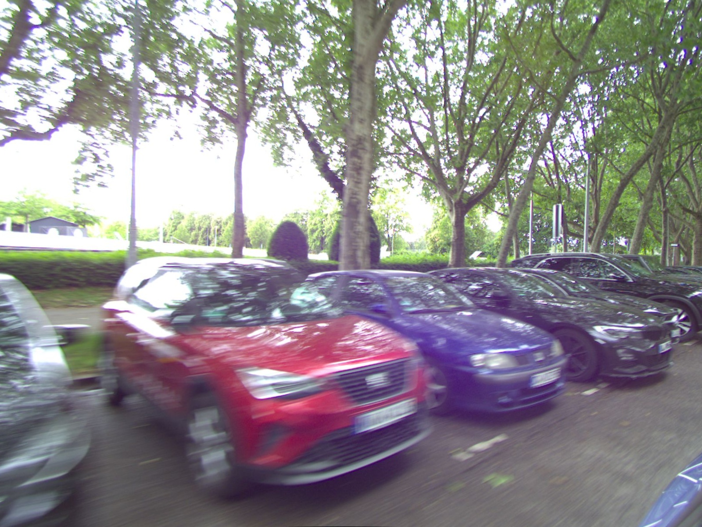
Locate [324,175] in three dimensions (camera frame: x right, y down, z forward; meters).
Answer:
(-1.20, -3.81, 19.44)

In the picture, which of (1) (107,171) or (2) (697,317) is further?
(1) (107,171)

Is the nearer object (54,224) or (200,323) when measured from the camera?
(200,323)

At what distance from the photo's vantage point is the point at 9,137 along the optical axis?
1126 centimetres

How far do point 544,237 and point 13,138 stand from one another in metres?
57.1

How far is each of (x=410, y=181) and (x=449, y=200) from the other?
22.2 ft

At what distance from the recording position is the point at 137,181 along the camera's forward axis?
43.2 ft

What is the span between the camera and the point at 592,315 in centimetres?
555

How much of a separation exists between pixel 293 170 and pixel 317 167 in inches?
288

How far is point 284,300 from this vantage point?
4928 mm

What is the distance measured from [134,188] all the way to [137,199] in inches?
13.3

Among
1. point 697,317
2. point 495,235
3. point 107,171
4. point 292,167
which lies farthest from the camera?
point 495,235

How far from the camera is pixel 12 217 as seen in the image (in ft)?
217

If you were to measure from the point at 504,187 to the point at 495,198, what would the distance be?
5.96m

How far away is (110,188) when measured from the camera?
56.5 feet

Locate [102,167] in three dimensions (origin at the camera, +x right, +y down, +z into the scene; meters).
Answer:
(-9.53, -3.53, 16.43)

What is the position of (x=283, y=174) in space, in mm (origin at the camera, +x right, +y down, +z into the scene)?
(-3667, -4663, 23564)

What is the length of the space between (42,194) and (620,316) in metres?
69.2

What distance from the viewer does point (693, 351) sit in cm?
745

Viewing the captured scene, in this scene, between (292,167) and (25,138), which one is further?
(292,167)

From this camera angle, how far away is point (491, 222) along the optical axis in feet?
239

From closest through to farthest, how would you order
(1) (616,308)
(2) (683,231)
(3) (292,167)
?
1. (1) (616,308)
2. (3) (292,167)
3. (2) (683,231)

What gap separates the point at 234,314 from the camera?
15.6 ft
